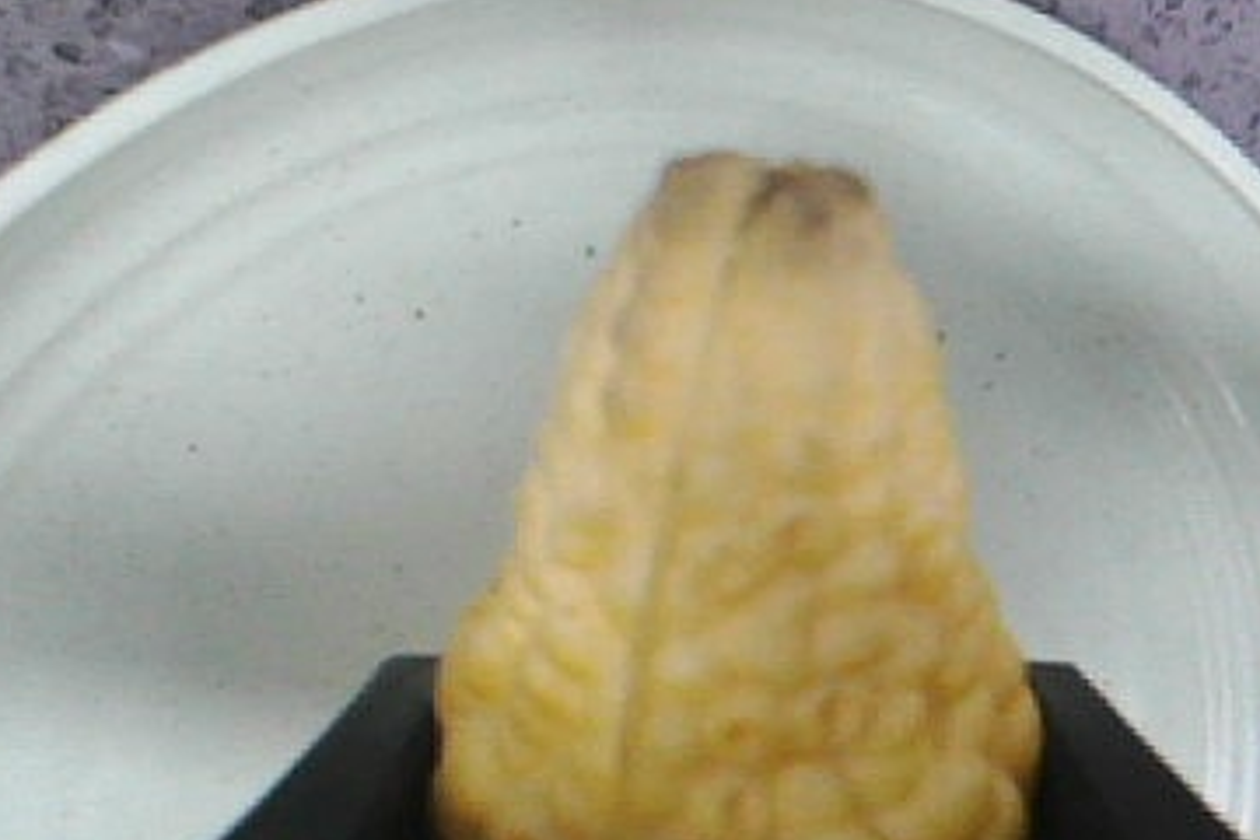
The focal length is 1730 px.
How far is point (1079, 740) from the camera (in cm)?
10.4
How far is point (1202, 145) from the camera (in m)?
0.196
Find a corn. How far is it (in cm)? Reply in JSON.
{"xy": [733, 778], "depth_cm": 9.6}
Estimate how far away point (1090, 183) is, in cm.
19.1
